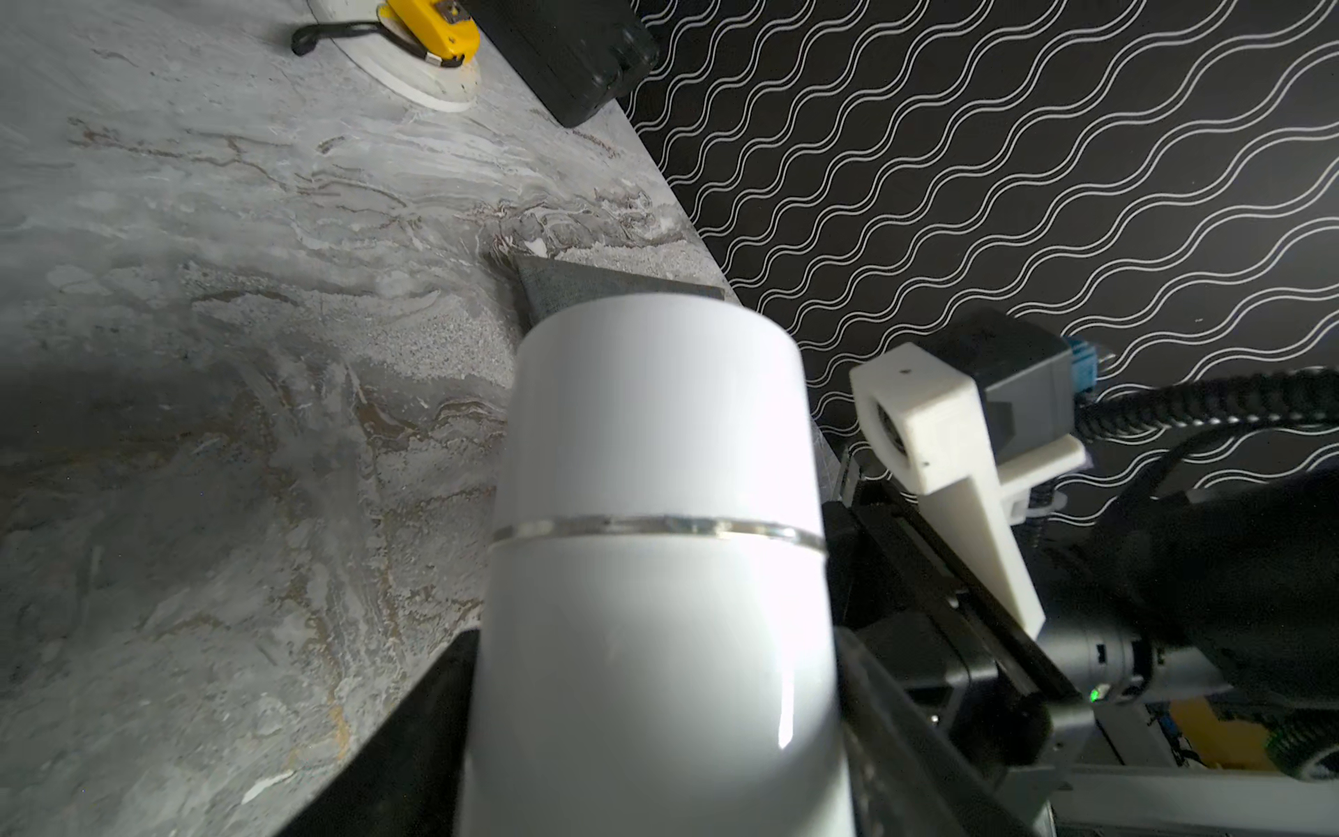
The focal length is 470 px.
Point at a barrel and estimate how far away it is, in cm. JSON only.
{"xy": [652, 508], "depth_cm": 6.9}
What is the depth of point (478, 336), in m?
0.310
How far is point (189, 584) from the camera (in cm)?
17.4
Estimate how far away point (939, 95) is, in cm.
50.2
